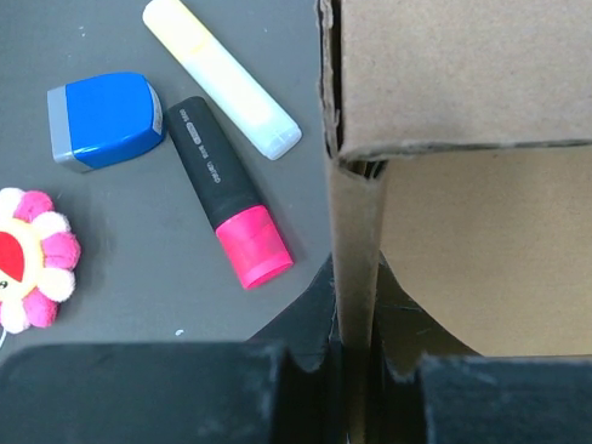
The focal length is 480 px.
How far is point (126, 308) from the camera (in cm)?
23.2
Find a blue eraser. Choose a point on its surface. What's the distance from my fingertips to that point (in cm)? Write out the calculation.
Where the fingertips would meet: pixel (357, 262), depth: about 14.9 cm
Blue eraser: pixel (103, 115), depth: about 23.8 cm
Forward = object depth - fingertip depth = 23.8 - 14.9 = 8.9 cm
Right of the fingertips: about -12.8 cm
Down from the fingertips: about -6.2 cm
Straight-line distance = sqrt(forward^2 + right^2 + down^2) = sqrt(8.9^2 + (-12.8)^2 + (-6.2)^2) = 16.8 cm
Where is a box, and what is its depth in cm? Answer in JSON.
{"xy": [530, 87], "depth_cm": 6.3}
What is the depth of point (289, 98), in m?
0.257
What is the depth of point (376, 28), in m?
0.069
